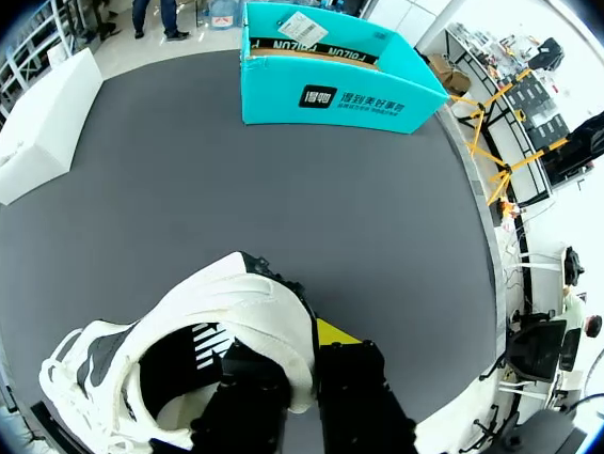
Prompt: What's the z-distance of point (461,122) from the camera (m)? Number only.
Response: 1.990

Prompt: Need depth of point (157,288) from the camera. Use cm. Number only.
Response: 27.9

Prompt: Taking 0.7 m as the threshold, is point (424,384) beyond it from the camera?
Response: No.

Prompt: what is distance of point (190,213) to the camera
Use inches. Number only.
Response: 12.6

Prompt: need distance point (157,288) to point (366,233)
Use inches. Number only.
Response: 14.1

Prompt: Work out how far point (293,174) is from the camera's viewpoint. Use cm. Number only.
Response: 37.6

